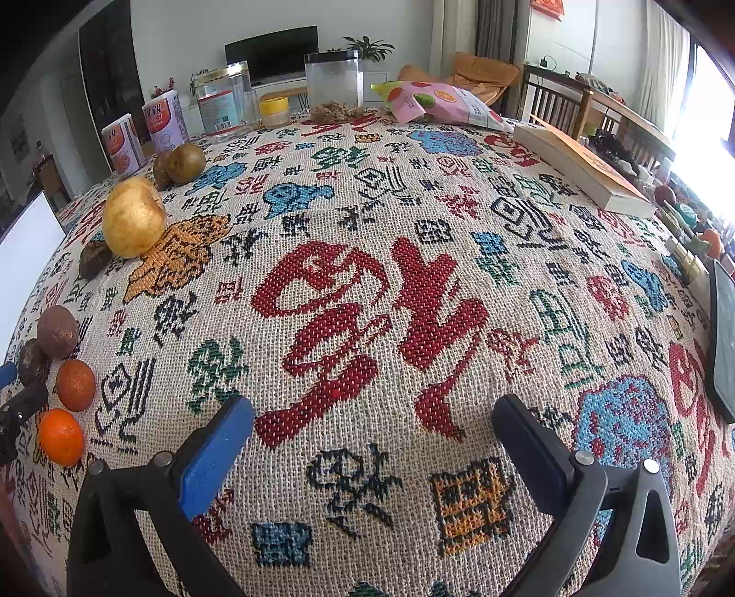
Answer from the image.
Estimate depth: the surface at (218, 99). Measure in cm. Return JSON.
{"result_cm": 27.9}
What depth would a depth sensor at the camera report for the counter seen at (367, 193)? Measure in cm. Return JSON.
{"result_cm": 21.2}
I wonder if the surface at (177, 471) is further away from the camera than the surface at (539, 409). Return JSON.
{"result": false}
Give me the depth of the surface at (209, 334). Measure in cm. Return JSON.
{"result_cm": 13.4}
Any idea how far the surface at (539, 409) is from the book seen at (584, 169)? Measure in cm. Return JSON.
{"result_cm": 30.1}
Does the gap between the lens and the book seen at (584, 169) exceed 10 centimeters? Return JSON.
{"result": true}
